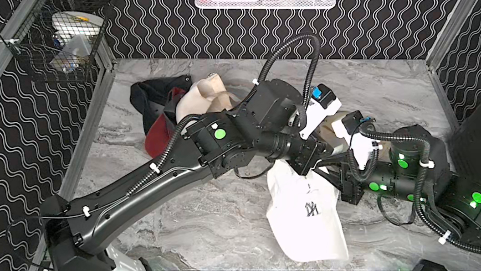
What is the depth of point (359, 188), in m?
0.578
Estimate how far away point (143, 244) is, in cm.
83.7
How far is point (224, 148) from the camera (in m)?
0.453
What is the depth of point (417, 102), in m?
1.127
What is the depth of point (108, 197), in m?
0.426
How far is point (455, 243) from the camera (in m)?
0.464
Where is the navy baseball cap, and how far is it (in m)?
(153, 95), 0.996 m
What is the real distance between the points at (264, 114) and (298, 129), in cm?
12.5
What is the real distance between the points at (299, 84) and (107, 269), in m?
0.848
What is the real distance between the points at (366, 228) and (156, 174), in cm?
64.0
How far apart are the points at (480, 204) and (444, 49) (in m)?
0.869
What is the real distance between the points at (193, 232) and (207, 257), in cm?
7.1
